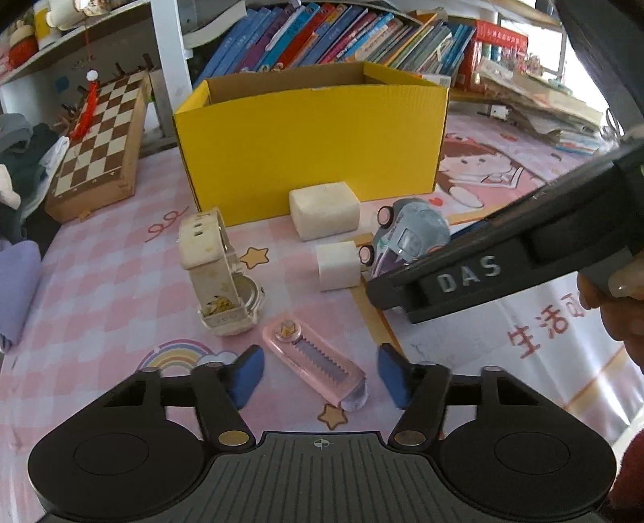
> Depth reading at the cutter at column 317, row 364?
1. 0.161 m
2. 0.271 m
1.
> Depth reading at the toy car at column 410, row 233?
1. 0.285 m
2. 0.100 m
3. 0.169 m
3.
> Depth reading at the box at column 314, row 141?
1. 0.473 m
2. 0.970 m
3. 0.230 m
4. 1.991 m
3.
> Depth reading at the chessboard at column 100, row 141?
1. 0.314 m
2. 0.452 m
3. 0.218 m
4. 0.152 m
1.
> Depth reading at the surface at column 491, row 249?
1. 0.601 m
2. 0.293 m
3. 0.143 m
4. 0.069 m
4.
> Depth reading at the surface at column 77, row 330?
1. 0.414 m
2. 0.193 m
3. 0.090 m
2.
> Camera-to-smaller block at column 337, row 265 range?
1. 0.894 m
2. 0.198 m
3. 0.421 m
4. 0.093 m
2.
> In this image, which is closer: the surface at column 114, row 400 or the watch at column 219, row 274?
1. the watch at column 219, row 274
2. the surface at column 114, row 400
2.
